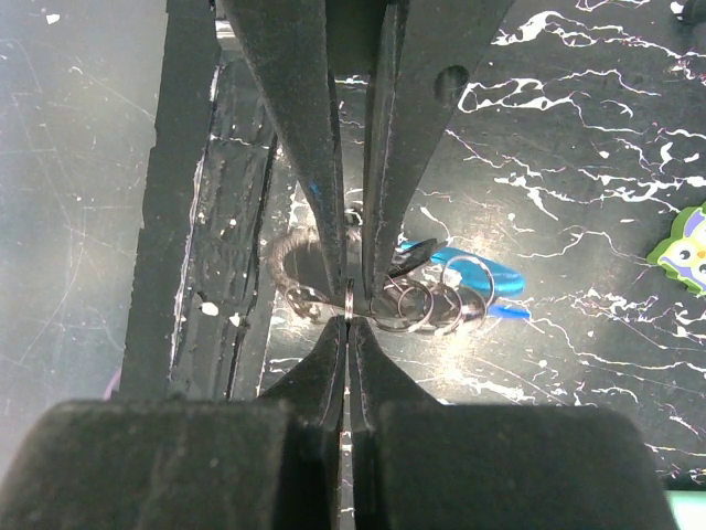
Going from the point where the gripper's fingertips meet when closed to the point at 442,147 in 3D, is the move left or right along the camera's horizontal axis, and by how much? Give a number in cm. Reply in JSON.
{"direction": "right", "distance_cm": 8.0}

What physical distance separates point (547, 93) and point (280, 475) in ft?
1.33

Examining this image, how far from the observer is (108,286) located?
0.45m

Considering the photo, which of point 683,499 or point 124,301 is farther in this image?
point 124,301

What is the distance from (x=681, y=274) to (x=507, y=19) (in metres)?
0.26

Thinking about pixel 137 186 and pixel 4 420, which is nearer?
pixel 137 186

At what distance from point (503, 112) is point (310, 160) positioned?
31.6cm

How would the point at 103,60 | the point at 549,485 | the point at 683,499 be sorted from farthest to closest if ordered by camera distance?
the point at 103,60 > the point at 683,499 > the point at 549,485

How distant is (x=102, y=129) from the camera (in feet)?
1.40

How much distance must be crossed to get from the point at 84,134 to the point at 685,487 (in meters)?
0.66

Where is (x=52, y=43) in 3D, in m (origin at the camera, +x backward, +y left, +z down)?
(-0.425, 0.299, -0.224)

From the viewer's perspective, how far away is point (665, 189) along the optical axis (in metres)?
0.36

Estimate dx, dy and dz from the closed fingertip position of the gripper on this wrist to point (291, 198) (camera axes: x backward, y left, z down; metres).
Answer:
(-0.266, 0.058, -0.088)

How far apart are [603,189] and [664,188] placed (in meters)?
0.05

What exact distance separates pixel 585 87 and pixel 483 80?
0.275ft

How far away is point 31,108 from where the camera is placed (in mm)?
437

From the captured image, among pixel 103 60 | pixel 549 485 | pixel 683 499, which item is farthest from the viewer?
pixel 103 60

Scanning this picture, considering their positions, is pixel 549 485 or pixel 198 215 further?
pixel 198 215

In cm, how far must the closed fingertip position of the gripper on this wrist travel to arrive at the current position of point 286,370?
29.9

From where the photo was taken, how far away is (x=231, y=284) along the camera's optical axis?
1.417 feet

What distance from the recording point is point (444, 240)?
1.292 ft

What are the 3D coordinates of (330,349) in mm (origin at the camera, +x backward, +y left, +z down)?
(-109, 6, 20)

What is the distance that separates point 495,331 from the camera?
395 millimetres

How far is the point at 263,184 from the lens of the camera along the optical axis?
41.6cm

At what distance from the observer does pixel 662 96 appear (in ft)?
1.15

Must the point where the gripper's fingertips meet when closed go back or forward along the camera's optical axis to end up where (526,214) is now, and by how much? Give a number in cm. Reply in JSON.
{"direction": "forward", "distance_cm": 22.9}

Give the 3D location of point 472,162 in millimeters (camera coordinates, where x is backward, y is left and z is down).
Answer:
(-380, -105, -94)
